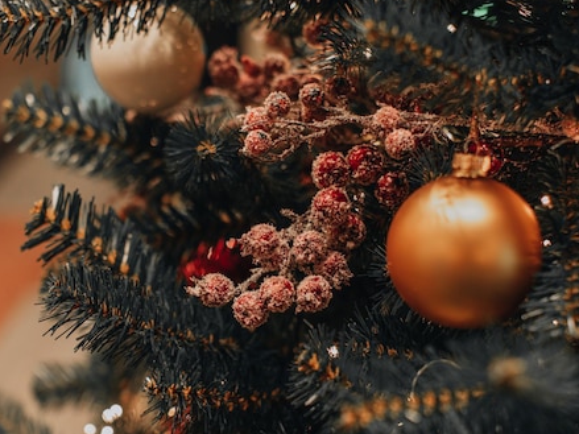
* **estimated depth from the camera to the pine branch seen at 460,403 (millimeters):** 446
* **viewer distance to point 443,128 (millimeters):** 524
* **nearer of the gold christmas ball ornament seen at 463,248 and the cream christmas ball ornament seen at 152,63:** gold christmas ball ornament
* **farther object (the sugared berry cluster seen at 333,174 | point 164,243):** point 164,243
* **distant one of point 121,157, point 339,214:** point 121,157
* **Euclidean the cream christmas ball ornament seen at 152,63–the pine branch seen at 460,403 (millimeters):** 268
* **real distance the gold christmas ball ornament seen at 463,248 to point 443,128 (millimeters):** 76
